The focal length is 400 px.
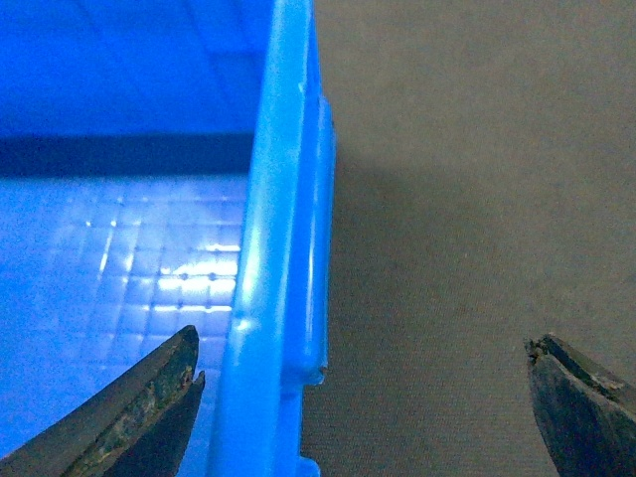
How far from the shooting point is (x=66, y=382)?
0.258m

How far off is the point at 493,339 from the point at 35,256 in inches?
13.00

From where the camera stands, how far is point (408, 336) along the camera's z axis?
0.851 ft

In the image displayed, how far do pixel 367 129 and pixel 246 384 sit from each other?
0.282 m

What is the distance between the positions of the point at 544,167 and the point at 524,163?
0.049 ft

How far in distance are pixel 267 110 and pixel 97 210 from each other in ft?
0.783

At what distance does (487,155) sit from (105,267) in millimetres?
304

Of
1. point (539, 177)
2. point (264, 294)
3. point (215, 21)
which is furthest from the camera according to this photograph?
point (539, 177)

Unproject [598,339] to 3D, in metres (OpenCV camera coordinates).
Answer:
(0.173, 0.057, 0.252)

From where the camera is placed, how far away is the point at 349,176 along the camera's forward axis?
0.318 meters

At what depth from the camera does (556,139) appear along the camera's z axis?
323 mm

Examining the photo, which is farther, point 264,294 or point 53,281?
point 53,281

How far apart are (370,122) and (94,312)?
25.9 cm

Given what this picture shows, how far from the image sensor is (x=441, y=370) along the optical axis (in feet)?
0.817

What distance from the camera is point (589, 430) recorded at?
79 millimetres

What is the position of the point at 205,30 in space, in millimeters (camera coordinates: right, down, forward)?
(-71, -131, 237)

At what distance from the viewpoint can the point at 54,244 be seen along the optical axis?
30.1cm

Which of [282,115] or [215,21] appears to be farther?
[215,21]

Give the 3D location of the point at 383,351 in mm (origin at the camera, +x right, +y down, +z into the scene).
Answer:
(37, 65, 257)

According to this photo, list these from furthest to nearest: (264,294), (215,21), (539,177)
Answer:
(539,177)
(215,21)
(264,294)

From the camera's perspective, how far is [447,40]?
0.385 metres

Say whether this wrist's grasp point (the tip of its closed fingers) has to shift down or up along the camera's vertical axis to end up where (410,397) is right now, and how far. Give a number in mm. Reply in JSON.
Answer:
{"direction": "down", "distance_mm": 68}

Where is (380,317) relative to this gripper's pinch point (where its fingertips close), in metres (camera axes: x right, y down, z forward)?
(0.028, 0.023, 0.165)

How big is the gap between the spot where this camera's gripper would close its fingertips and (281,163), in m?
0.059

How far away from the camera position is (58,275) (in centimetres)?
29.0

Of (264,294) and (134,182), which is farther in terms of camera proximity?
(134,182)

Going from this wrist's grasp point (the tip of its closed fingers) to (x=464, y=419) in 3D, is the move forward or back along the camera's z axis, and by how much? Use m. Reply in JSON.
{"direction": "forward", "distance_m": 0.135}
